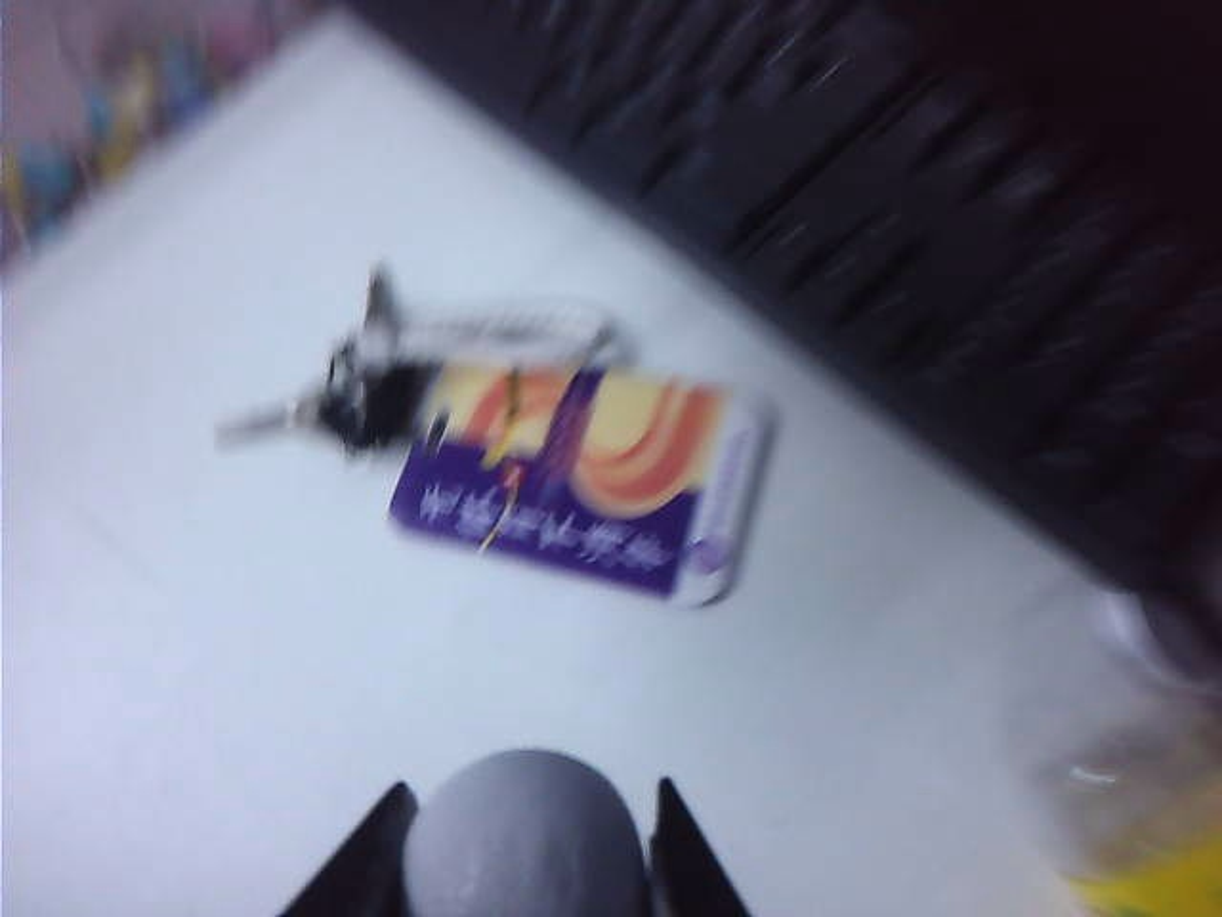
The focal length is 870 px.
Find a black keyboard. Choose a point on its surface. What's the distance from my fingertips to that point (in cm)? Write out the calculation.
Where the fingertips would meet: pixel (540, 793), depth: about 9.6 cm
Black keyboard: pixel (961, 247), depth: about 25.5 cm
Forward = object depth - fingertip depth = 25.5 - 9.6 = 15.9 cm
Right of the fingertips: about 10.8 cm
Down from the fingertips: about -9.8 cm
Straight-line distance = sqrt(forward^2 + right^2 + down^2) = sqrt(15.9^2 + 10.8^2 + (-9.8)^2) = 21.6 cm
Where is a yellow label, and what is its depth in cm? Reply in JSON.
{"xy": [1177, 883], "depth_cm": 16.9}
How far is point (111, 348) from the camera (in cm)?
33.3
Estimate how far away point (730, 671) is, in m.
0.251
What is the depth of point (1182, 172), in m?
0.251
